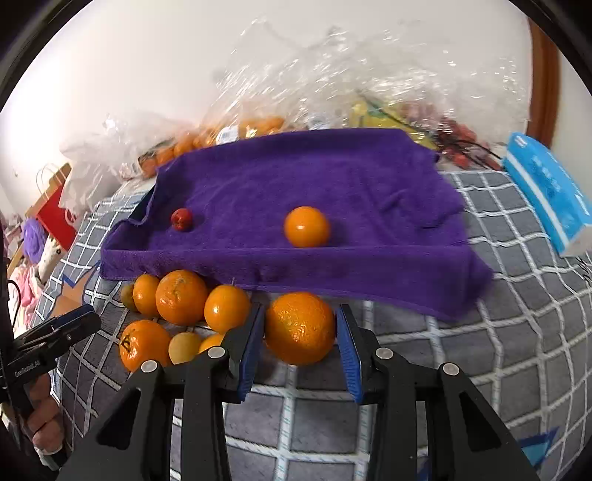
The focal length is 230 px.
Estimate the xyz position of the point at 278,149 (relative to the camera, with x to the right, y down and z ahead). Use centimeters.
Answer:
(-3.0, -13.7, 28.1)

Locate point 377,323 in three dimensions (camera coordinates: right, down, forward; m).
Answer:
(0.049, 0.045, 0.134)

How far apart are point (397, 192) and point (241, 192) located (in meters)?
0.17

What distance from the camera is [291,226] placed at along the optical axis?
0.542 ft

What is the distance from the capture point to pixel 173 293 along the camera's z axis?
0.456 ft

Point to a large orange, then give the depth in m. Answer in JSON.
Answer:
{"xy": [299, 327], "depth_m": 0.103}

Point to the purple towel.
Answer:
(296, 207)

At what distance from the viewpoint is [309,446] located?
0.09 meters

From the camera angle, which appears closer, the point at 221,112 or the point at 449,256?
the point at 449,256

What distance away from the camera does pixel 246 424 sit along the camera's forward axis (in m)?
0.10

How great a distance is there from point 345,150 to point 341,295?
0.20 metres

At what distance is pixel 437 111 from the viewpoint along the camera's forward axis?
225mm

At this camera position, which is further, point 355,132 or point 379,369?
point 355,132

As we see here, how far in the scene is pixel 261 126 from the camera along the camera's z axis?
323 millimetres

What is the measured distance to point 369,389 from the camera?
0.07 m

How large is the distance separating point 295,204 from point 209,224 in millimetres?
91

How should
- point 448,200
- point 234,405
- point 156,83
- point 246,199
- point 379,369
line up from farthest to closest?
1. point 156,83
2. point 246,199
3. point 448,200
4. point 234,405
5. point 379,369

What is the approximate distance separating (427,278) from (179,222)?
8.92 inches

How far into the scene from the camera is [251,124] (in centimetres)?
32.4
